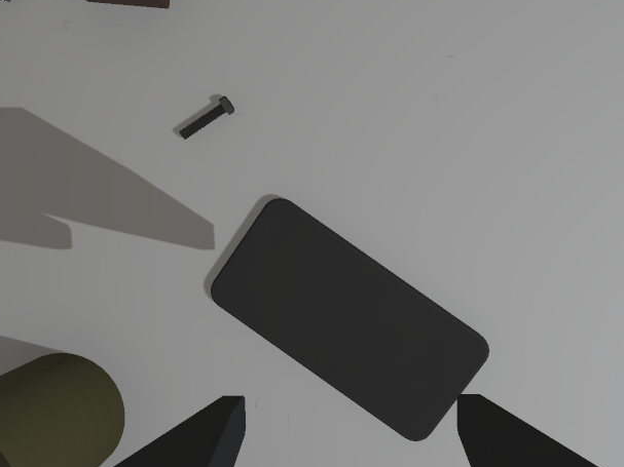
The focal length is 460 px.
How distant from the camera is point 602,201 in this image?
247mm

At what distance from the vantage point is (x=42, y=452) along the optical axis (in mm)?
221

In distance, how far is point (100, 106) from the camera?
0.278m

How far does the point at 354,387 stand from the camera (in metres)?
0.262

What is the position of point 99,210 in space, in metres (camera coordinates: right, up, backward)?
(-0.127, 0.014, -0.282)

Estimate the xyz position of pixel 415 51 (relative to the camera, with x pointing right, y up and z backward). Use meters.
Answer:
(0.059, 0.103, -0.254)

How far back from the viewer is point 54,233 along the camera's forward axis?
0.286 meters

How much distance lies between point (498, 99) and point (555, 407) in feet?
0.593

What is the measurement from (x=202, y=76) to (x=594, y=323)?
0.267 meters

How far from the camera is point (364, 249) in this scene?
0.264 m

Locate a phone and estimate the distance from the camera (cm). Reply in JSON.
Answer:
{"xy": [349, 319], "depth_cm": 26.0}

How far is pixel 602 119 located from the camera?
244 mm

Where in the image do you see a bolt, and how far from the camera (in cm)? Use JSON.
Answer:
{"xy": [208, 117], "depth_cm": 26.3}

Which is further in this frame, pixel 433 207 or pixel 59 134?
pixel 59 134

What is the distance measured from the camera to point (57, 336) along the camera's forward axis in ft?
0.953

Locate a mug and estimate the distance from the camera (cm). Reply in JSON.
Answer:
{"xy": [25, 420], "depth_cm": 22.3}

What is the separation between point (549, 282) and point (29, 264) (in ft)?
1.018

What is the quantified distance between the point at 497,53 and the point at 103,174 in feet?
0.784
